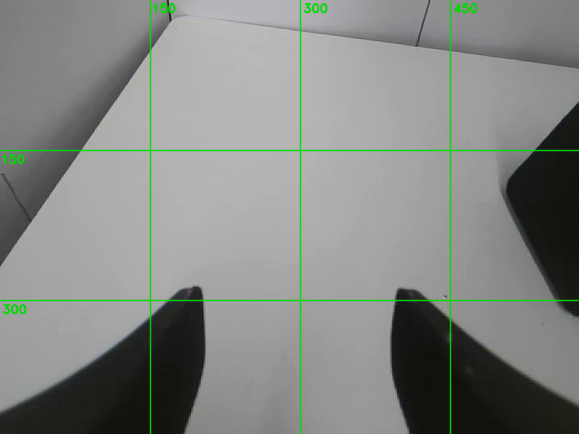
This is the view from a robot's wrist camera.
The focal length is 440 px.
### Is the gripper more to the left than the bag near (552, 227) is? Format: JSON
{"value": true}

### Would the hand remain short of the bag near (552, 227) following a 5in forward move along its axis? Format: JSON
{"value": true}

